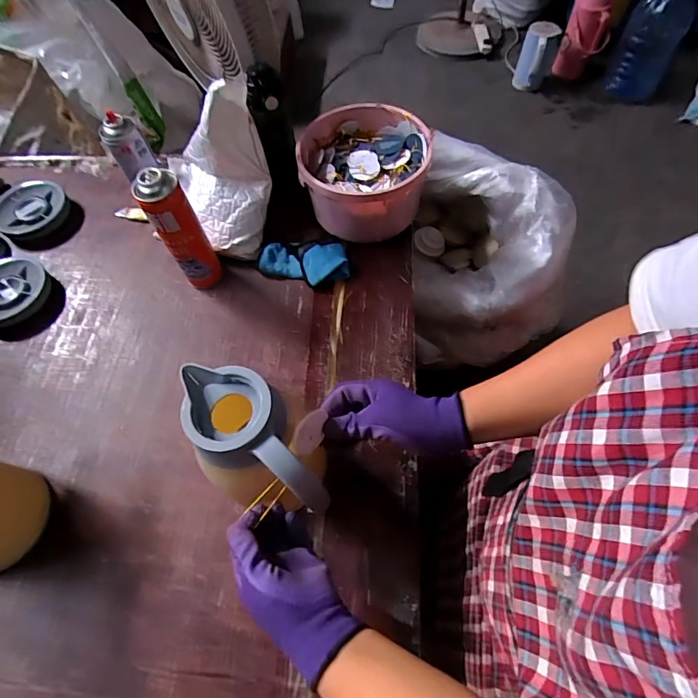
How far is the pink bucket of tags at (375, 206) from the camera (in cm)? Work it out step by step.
Endpoints: (366, 102), (366, 243)
True size ≈ 25.1 cm
Size in pixels = 243 - 102 = 141 px
Focal length ≈ 440 px
Distance = focal length · true size / size in pixels = 440 · 25.1 / 141 = 78.3 cm
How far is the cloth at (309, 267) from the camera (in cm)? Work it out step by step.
Endpoints: (257, 266), (349, 263)
True size ≈ 16.2 cm
Size in pixels = √((349 - 257)² + (266 - 263)²) = 92 px
Distance = focal length · true size / size in pixels = 440 · 16.2 / 92 = 77.5 cm
